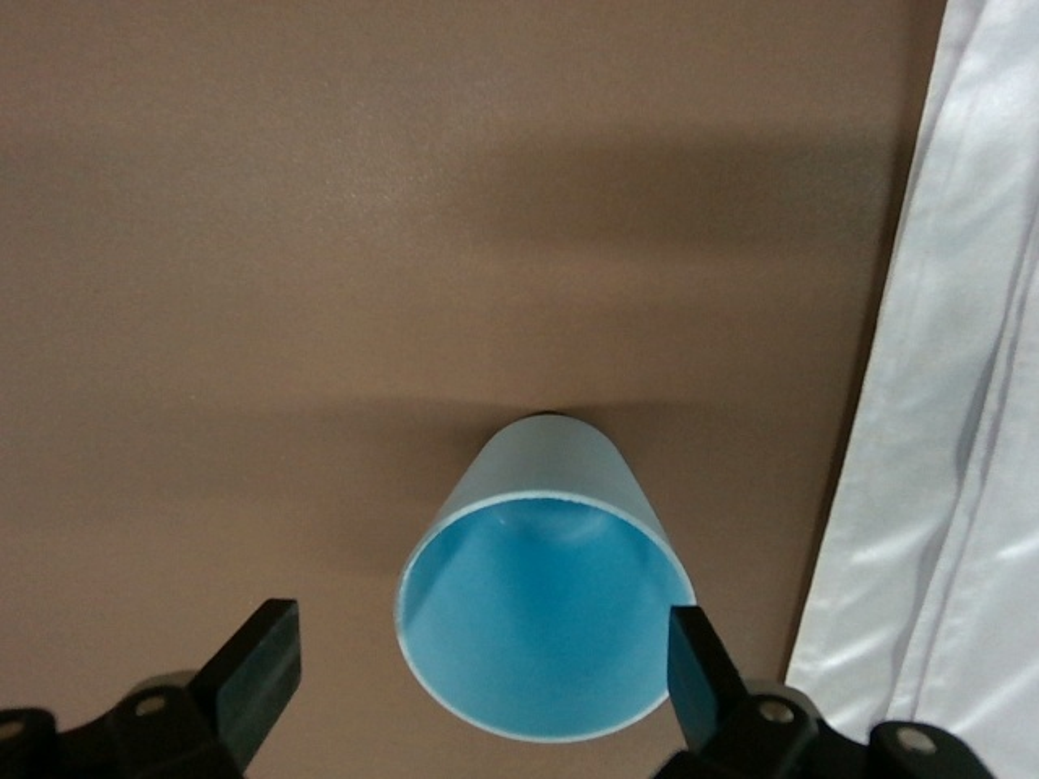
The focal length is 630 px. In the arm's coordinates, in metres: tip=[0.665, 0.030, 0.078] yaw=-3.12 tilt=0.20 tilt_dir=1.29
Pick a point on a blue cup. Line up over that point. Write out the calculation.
Blue cup: pixel (543, 583)
Where the gripper would land: (509, 504)
Gap right in the picture ≈ 0.014 m
Gap up in the picture ≈ -0.019 m
Picture right, in the arm's axes = (cos(yaw), sin(yaw)) = (cos(-3.12), sin(-3.12)) = (-1.000, -0.022)
Picture up, in the arm's axes = (-sin(yaw), cos(yaw)) = (0.022, -1.000)
Move = gap right × picture right + gap up × picture up = 0.014 × (-1.000, -0.022) + (-0.019) × (0.022, -1.000) = (-0.014, 0.019) m
New position = tip + move = (0.665, 0.030) + (-0.014, 0.019) = (0.651, 0.049) m
Length of the move = √((-0.014)² + 0.019²) = 0.024 m
Lined up before moving (within 0.02 m)? 0.024 ≥ 0.02, so no
